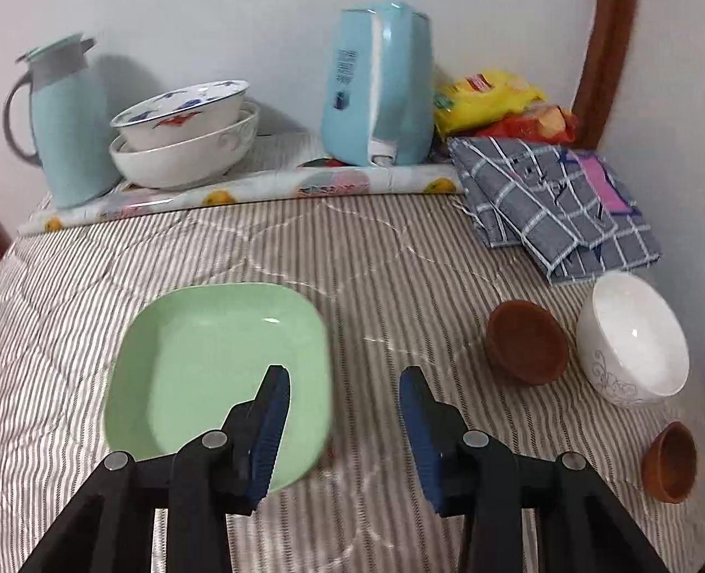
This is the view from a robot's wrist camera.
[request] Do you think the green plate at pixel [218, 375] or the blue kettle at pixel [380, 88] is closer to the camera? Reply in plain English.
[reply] Measured from the camera, the closer of the green plate at pixel [218, 375] and the blue kettle at pixel [380, 88] is the green plate.
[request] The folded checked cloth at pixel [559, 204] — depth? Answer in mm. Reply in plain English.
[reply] Seen from the camera, the folded checked cloth at pixel [559, 204] lies at a depth of 332mm.
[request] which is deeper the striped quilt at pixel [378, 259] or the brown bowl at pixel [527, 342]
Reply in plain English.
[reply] Checking the striped quilt at pixel [378, 259] against the brown bowl at pixel [527, 342], the farther from the camera turns out to be the striped quilt.
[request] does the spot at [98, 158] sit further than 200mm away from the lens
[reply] Yep.
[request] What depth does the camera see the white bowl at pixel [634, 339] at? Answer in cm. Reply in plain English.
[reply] The white bowl at pixel [634, 339] has a depth from the camera of 23.1cm.
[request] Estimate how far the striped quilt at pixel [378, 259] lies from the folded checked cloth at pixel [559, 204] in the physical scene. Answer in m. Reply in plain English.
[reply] A string stretched from the folded checked cloth at pixel [559, 204] to the striped quilt at pixel [378, 259] would measure 0.230m.
